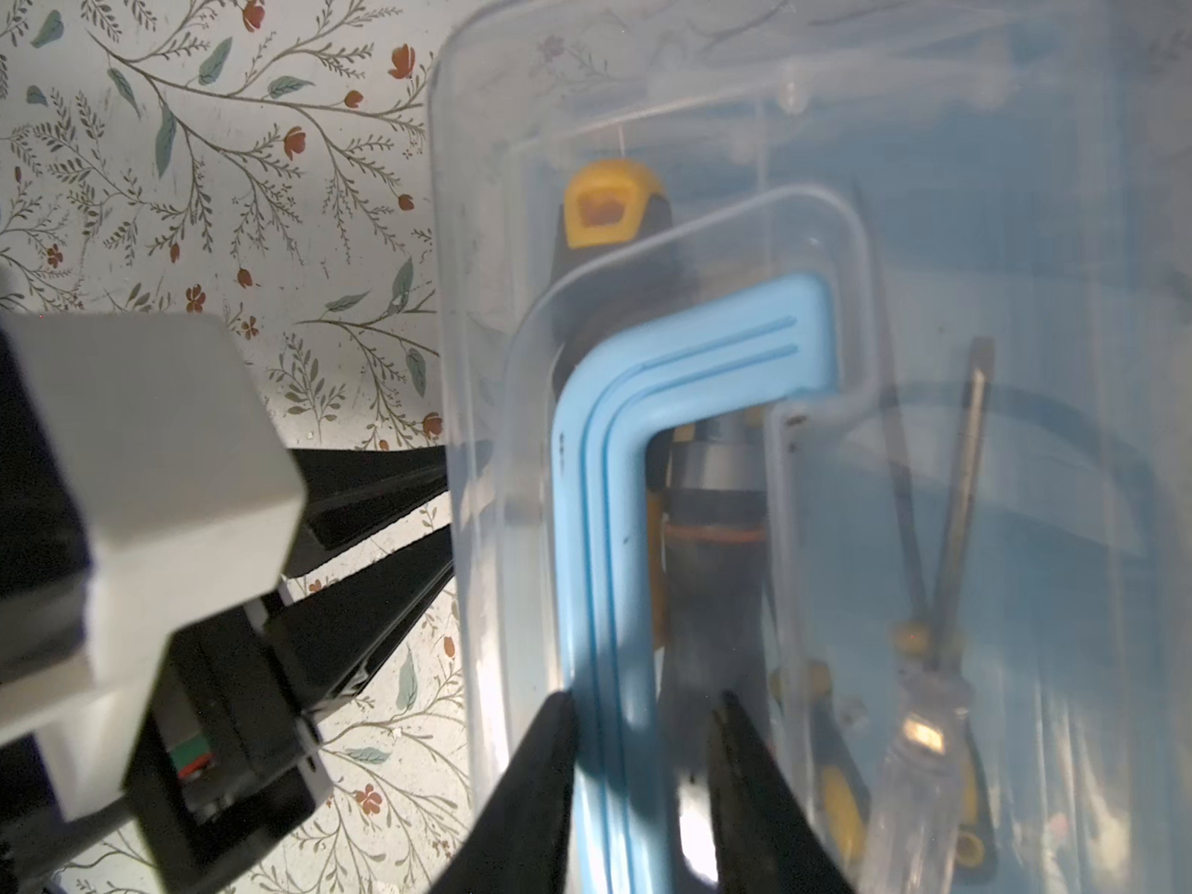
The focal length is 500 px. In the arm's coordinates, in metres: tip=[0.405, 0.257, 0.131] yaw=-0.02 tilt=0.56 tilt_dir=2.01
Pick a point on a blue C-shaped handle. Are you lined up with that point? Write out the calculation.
Blue C-shaped handle: pixel (737, 352)
Going straight down, the gripper lands at: (639, 722)
Error right in the image ≈ 0.019 m
Error up in the image ≈ 0.064 m
Image right, in the arm's axes = (cos(yaw), sin(yaw)) = (cos(-0.02), sin(-0.02)) = (1.000, -0.020)
Image up, in the arm's axes = (-sin(yaw), cos(yaw)) = (0.020, 1.000)
Move = error right × image right + error up × image up = 0.019 × (1.000, -0.020) + 0.064 × (0.020, 1.000) = (0.020, 0.064) m
Target = tip + move = (0.405, 0.257) + (0.020, 0.064) = (0.425, 0.321) m
Length of the move = √(0.020² + 0.064²) = 0.067 m
Lined up (within 0.02 m)? 0.067 ≥ 0.02, so no
